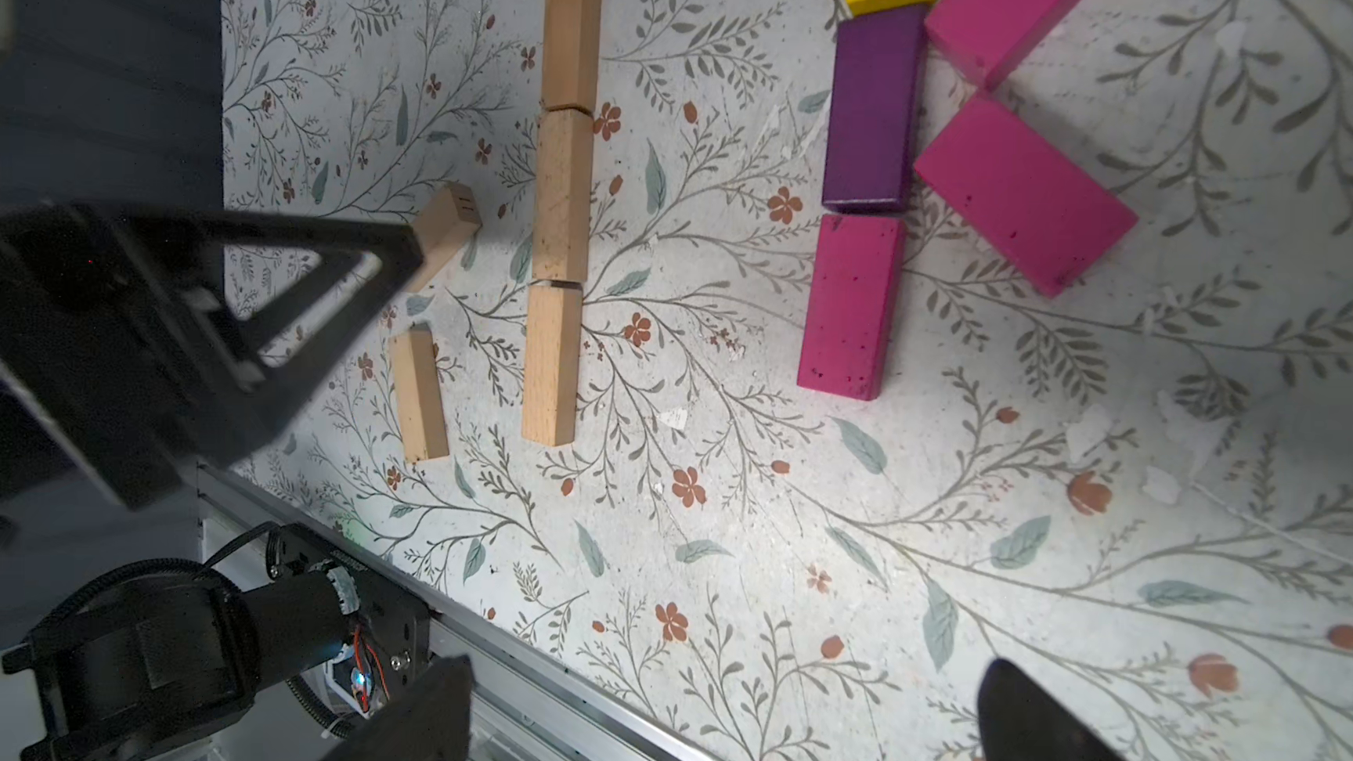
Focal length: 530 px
**Given the purple block seen at (879, 41) and the angled tan block seen at (550, 364), return the one closer to the camera. Return JSON.**
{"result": "purple block"}

